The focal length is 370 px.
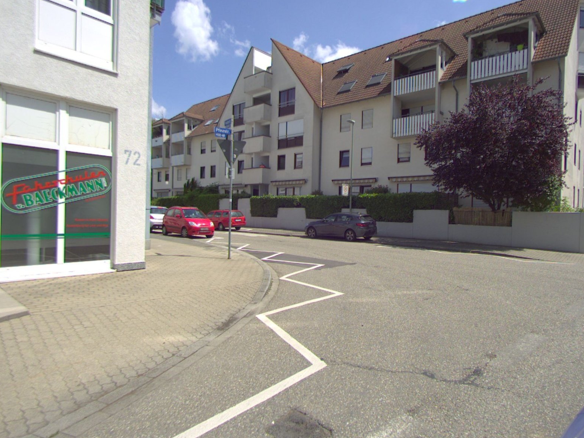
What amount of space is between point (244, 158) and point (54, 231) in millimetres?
28503

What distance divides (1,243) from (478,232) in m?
18.5

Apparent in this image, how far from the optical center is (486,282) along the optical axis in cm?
792

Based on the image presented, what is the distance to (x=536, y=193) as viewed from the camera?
15.3m

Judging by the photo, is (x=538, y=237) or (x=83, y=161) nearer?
(x=83, y=161)

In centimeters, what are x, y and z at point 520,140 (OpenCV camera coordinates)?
(1013, -336, 1608)

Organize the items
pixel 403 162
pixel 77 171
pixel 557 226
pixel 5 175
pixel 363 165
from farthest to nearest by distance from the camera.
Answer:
1. pixel 363 165
2. pixel 403 162
3. pixel 557 226
4. pixel 77 171
5. pixel 5 175

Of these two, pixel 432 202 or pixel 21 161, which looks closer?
pixel 21 161

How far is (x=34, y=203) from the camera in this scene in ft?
23.1

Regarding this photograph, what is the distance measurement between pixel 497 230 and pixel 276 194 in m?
18.6

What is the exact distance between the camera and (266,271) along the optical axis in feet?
28.3

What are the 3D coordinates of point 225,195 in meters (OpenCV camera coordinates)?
(-5.90, -1.99, 33.27)

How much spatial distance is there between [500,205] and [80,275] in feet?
58.9

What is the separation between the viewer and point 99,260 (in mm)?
7873

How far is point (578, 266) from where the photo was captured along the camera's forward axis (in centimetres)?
1129

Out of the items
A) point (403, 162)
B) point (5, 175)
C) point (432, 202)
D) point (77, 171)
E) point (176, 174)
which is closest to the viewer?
point (5, 175)

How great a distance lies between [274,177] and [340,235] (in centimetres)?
1407

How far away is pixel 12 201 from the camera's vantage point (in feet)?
22.4

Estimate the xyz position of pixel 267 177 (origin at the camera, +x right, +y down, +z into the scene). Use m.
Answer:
(-2.12, -3.56, 32.55)

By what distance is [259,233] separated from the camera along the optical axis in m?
23.3

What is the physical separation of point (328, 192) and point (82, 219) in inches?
910

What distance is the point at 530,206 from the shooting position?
16462 millimetres

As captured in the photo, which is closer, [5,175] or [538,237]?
[5,175]
